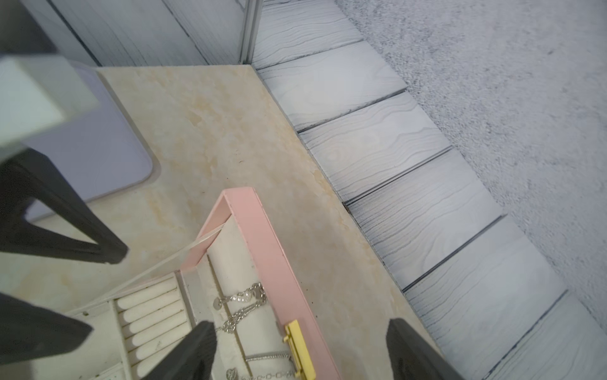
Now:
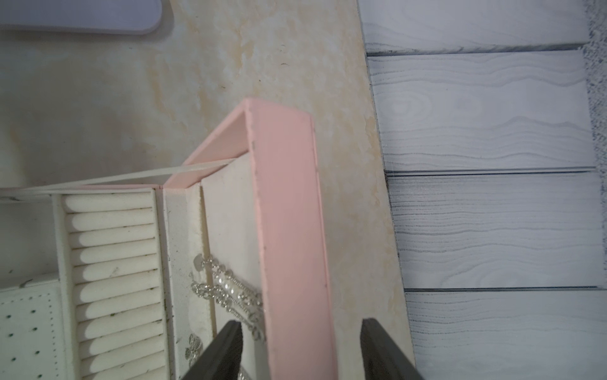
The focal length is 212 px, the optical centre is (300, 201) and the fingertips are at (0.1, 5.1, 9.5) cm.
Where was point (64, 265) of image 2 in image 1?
[123, 349]
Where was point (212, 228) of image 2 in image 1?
[221, 277]
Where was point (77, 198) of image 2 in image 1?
[124, 298]
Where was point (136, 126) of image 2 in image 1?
[148, 241]
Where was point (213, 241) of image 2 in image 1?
[224, 286]
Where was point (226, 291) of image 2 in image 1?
[240, 310]
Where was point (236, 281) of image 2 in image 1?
[242, 293]
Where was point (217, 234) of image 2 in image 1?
[226, 278]
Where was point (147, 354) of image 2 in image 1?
out of view
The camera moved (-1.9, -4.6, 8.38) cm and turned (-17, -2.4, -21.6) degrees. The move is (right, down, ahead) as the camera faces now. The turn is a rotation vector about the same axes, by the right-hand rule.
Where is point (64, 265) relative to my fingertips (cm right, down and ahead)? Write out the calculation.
Same point in image 1: (123, 349)
Lens distortion: small
Without the rotation = (123, 349) rotated by (17, 2.4, 21.6) degrees = (128, 207)
Shift in x = 128 − 64 = 64 px
Pixels from centre = 128 − 300 = -172 px
Depth = (focal length × move right − pixels from centre × move ahead) ÷ shift = (212 × (-1.9) − (-172) × 8.38) ÷ 64 = (-402.8 − (-1441.36)) ÷ 64 = 1038.56 ÷ 64 = 16.2 cm
Right of the camera ≈ -18.1 cm
Down from the camera ≈ 4.5 cm
Offset = (right, down, depth) − fingertips = (-18.1, 4.5, 16.2) − (0.1, 5.1, 9.5) = (-18.2, -0.6, 6.7) cm
Between the fingers? no
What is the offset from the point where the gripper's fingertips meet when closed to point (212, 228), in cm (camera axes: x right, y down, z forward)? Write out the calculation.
Same point in image 1: (221, 277)
Lens distortion: small, but non-square pixels can throw off triangulation
Estimated depth ≈ 15.7 cm
Right of the camera = (x − centre x) × depth ÷ focal length = (212 − 300) × 15.7 ÷ 212 = -6.5 cm
Down from the camera = (y − centre y) × depth ÷ focal length = (228 − 201) × 15.7 ÷ 212 = 2.0 cm
Offset = (right, down, depth) − fingertips = (-6.5, 2.0, 15.7) − (0.1, 5.1, 9.5) = (-6.6, -3.1, 6.2) cm
Between the fingers? no
